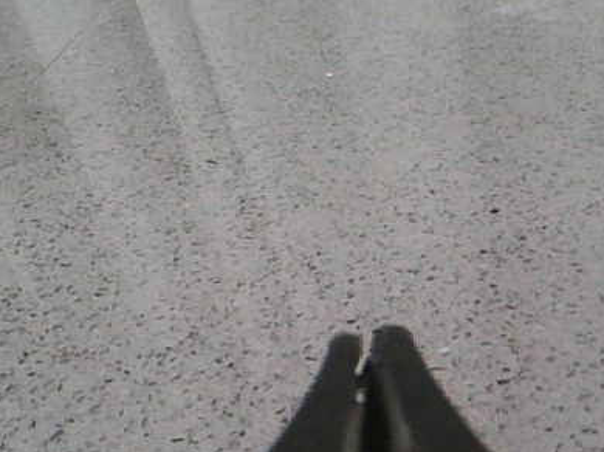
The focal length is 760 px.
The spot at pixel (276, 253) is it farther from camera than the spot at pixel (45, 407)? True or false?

True

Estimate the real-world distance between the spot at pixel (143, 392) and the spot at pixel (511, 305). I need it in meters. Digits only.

0.109

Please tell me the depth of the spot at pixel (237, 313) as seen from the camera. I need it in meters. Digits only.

0.243

